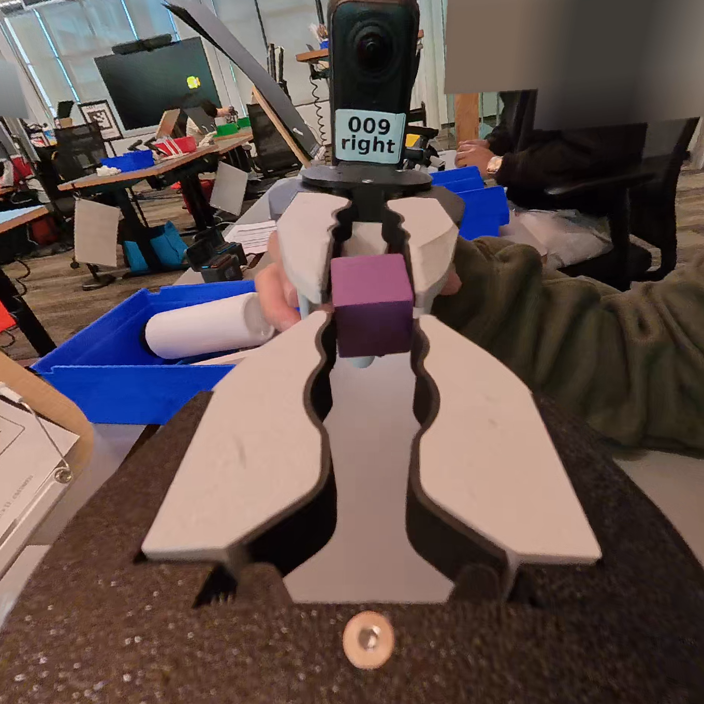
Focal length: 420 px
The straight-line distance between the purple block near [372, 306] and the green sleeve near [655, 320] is 322 millimetres.
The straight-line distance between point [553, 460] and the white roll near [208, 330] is 559 millimetres.
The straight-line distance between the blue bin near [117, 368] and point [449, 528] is 490 millimetres.
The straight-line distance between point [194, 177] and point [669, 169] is 3954 millimetres.
